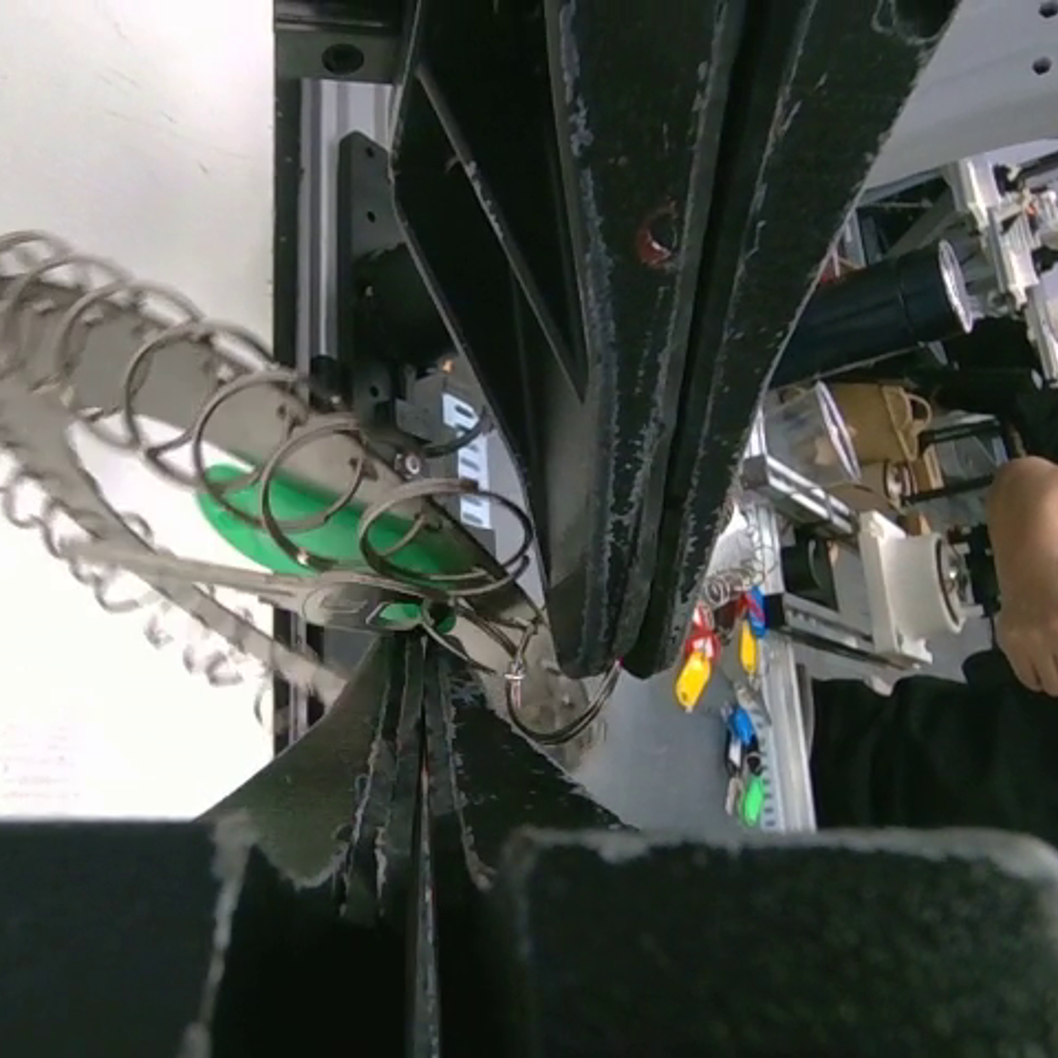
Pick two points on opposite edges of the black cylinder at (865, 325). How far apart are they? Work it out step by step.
True span ≈ 6.7 cm
Edge pixels: (849, 274), (877, 359)
Apparent span = √((877 - 849)² + (359 - 274)²) = 89 px
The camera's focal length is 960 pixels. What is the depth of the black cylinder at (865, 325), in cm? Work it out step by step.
Distance = focal length × true span / apparent span = 960 × 6.7 / 89 = 72.3 cm
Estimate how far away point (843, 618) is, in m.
0.933
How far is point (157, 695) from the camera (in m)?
0.348
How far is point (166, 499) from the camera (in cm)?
36.8
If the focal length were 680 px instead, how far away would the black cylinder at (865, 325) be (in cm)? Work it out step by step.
Distance = focal length × true span / apparent span = 680 × 6.7 / 89 = 51.2 cm
